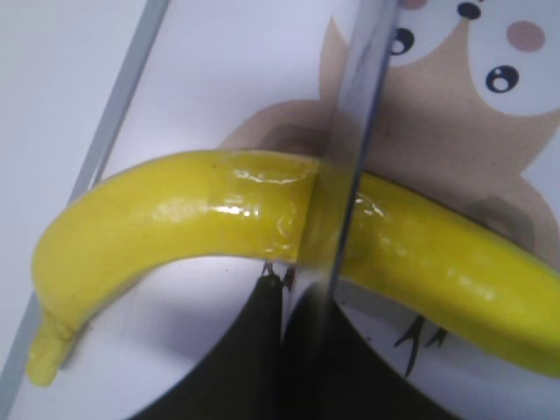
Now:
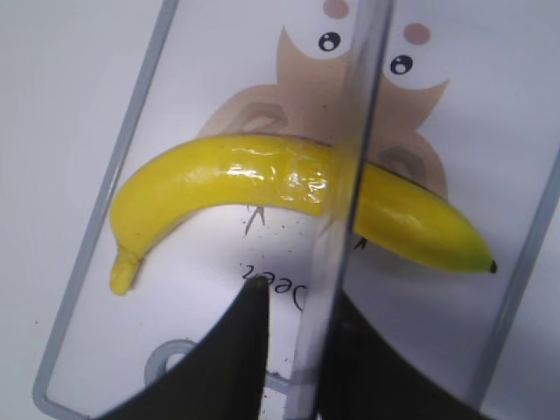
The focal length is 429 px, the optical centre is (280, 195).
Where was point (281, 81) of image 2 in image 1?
[325, 96]
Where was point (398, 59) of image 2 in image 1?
[498, 70]
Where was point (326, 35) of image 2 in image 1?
[394, 32]
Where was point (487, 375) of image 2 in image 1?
out of view
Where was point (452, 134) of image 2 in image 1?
out of view
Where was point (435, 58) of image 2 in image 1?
[549, 71]
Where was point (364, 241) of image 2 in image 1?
[442, 333]
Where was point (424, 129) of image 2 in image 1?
[534, 173]
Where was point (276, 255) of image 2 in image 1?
hidden
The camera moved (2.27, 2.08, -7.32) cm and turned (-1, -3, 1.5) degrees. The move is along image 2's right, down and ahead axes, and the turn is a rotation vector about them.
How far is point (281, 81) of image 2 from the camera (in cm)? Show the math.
In image 1: (325, 96)
Lens distortion: small
With the camera's turn undone = (325, 96) rotated by (1, 3, -1.5) degrees = (345, 86)
Shift in x = 345 − 281 = 64 px
Pixels from centre = 345 − 280 = 65 px
Depth = (focal length × move right − pixels from centre × move ahead) / shift = (429 × 2.27 − 65 × (-7.32)) / 64 = (973.83 − (-475.8)) / 64 = 1449.63 / 64 = 22.7 cm
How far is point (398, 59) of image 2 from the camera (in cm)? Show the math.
In image 1: (498, 70)
Lens distortion: small
With the camera's turn undone = (498, 70) rotated by (1, 3, -1.5) degrees = (525, 52)
Shift in x = 525 − 398 = 127 px
Pixels from centre = 525 − 280 = 245 px
Depth = (focal length × move right − pixels from centre × move ahead) / shift = (429 × 2.27 − 245 × (-7.32)) / 127 = (973.83 − (-1793.4)) / 127 = 2767.23 / 127 = 21.8 cm
